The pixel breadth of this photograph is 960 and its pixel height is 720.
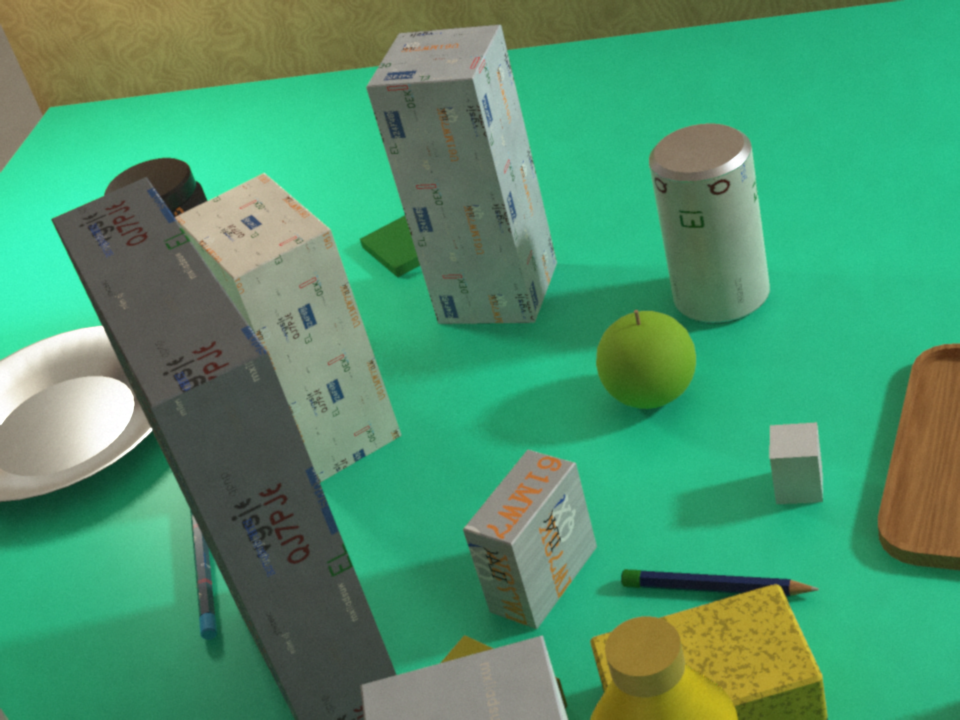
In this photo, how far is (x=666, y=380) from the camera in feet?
3.021

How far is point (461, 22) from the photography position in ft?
4.544

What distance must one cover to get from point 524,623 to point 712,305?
0.276 metres

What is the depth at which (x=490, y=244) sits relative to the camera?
3.339 ft

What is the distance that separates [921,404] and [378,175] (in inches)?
21.38

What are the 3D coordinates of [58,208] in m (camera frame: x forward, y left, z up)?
(1.351, 0.383, 0.138)

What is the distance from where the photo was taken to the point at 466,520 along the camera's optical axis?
0.913 m

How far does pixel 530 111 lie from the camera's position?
129.4cm

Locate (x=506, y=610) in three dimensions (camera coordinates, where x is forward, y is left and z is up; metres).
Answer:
(0.837, -0.015, -0.141)

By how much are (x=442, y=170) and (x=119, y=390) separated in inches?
11.98

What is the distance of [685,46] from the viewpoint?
52.07 inches

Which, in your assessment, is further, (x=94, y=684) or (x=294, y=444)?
(x=94, y=684)

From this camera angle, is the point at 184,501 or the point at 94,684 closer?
the point at 94,684

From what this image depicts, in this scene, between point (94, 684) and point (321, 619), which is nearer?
point (321, 619)

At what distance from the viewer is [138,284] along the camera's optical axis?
2.153 feet

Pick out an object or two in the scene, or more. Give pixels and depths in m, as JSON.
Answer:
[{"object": "plate", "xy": [64, 413], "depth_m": 1.090}, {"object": "pencil", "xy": [709, 582], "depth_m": 0.819}]

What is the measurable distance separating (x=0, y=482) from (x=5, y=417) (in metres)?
0.084

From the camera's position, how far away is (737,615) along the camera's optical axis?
0.755 meters
